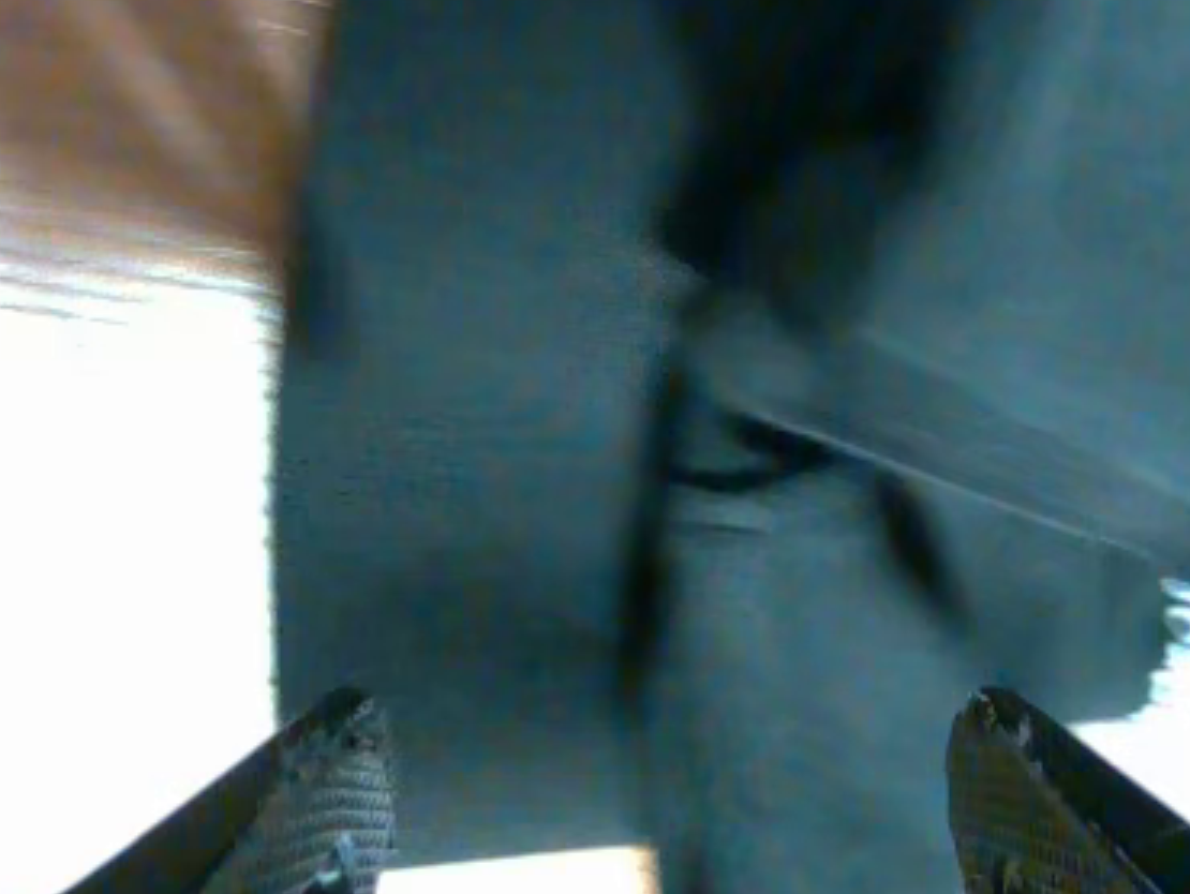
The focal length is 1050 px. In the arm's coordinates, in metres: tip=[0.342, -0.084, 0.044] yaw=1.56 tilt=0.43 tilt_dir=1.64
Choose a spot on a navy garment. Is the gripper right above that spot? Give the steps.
Navy garment: pixel (1001, 291)
Where the gripper would land: (504, 470)
Gap right in the image: about 0.078 m
Gap up in the image: about 0.016 m
Image right, in the arm's axes = (cos(yaw), sin(yaw)) = (cos(1.56), sin(1.56)) = (0.011, 1.000)
Image up, in the arm's axes = (-sin(yaw), cos(yaw)) = (-1.000, 0.011)
Move = gap right * image right + gap up * image up = 0.078 * (0.011, 1.000) + 0.016 * (-1.000, 0.011) = (-0.015, 0.078) m
New position = tip + move = (0.342, -0.084) + (-0.015, 0.078) = (0.327, -0.006) m
Distance to move = sqrt((-0.015)^2 + 0.078^2) = 0.079 m
Lined up (within 0.02 m)? 0.079 >= 0.02, so no
